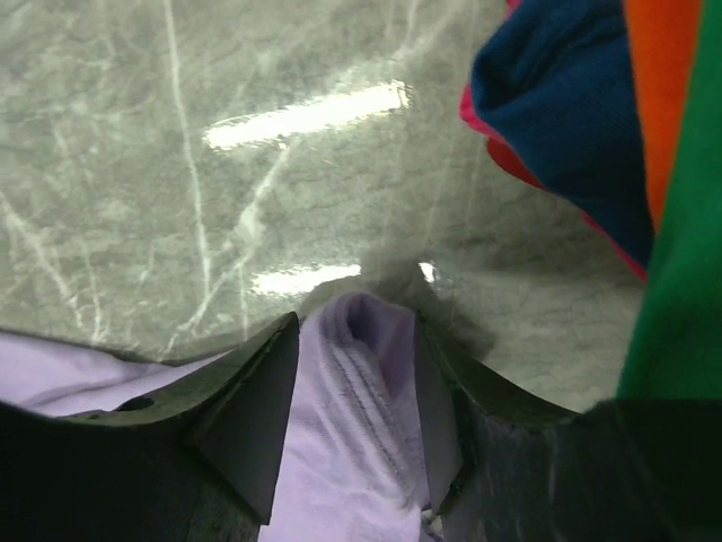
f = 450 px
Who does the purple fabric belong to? The photo can't show who owns the purple fabric.
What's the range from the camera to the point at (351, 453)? 0.189 m.
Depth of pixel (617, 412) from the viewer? 0.033 m.
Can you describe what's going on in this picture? Two dark gripper fingers are positioned on either side of a raised fold of light purple fabric, which lies on a shiny grey surface with pale veins. On the right there is more cloth in blue, orange, green and pinkish red. Bright light reflects off the surface in white streaks.
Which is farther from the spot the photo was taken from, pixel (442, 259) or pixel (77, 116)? Pixel (77, 116).
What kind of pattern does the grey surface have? Marble-like, with pale veins
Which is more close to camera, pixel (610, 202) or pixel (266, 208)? Pixel (610, 202).
